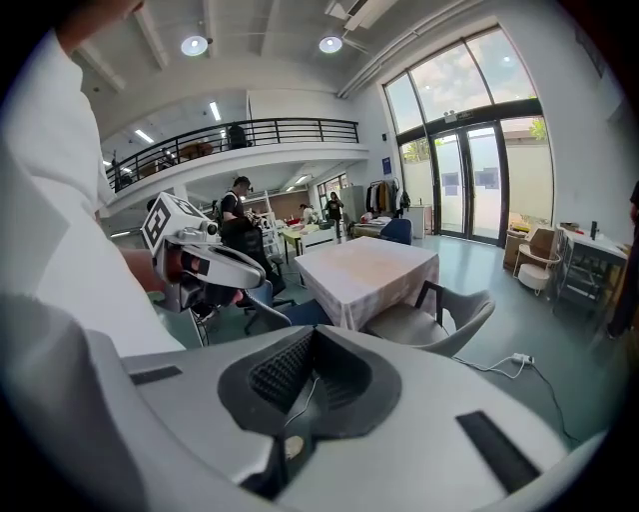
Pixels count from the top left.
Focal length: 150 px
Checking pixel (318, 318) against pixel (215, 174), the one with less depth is pixel (318, 318).
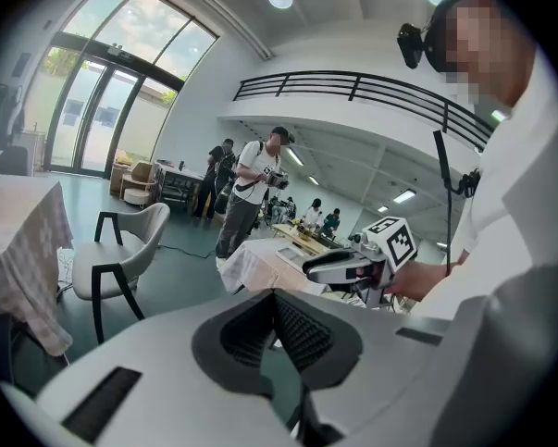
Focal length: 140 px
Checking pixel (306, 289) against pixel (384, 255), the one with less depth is pixel (384, 255).
